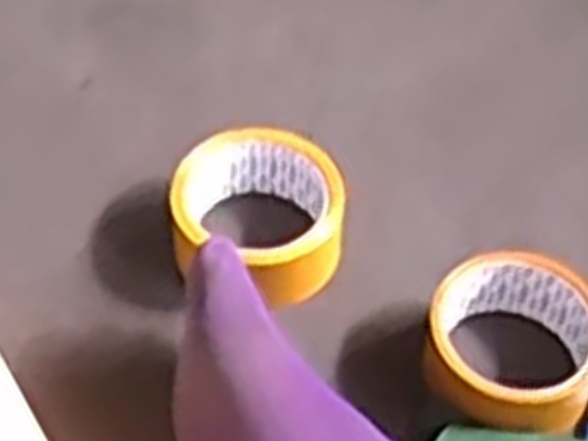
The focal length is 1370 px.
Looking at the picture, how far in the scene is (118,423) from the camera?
28.14 inches

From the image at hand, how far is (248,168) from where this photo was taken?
783 mm

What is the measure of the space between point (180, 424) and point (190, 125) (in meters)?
0.22

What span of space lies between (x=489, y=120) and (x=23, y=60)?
29.2 centimetres

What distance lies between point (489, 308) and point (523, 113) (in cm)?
13.9

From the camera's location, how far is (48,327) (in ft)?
2.44

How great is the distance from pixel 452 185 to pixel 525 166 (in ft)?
0.15

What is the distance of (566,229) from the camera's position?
30.70 inches

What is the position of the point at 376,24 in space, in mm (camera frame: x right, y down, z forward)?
(54, -126, 878)

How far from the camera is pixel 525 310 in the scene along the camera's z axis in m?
0.74

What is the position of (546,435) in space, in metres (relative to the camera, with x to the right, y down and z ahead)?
(0.124, 0.105, 0.686)

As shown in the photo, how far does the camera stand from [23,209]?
0.79 metres

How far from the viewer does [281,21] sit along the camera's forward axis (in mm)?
883

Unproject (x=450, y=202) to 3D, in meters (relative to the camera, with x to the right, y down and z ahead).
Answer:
(0.090, -0.011, 0.795)

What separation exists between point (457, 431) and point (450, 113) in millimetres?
225

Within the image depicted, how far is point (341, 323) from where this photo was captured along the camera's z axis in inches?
29.72

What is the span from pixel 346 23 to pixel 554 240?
0.20 metres

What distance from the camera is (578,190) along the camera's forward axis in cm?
79.3
